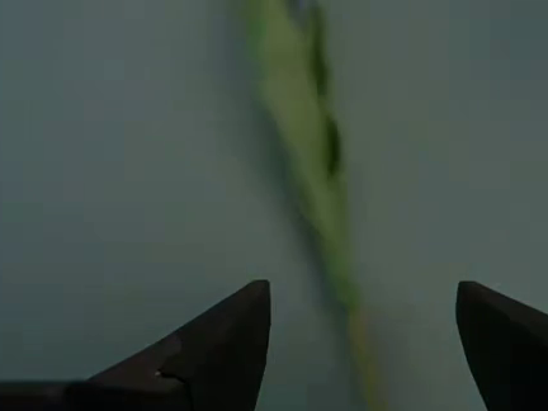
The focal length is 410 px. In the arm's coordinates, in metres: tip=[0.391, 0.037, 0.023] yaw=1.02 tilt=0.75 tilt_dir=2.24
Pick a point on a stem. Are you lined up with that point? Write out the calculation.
Stem: pixel (321, 201)
Going straight down, the gripper lands at: (334, 316)
Gap right in the image ≈ -0.008 m
Gap up in the image ≈ 0.035 m
Image right, in the arm's axes = (cos(yaw), sin(yaw)) = (cos(1.02), sin(1.02)) = (0.523, 0.852)
Image up, in the arm's axes = (-sin(yaw), cos(yaw)) = (-0.852, 0.523)
Move = gap right × image right + gap up × image up = -0.008 × (0.523, 0.852) + 0.035 × (-0.852, 0.523) = (-0.034, 0.011) m
Target = tip + move = (0.391, 0.037) + (-0.034, 0.011) = (0.357, 0.048) m
Length of the move = √((-0.034)² + 0.011²) = 0.036 m
Lined up (within 0.02 m)? 0.036 ≥ 0.02, so no
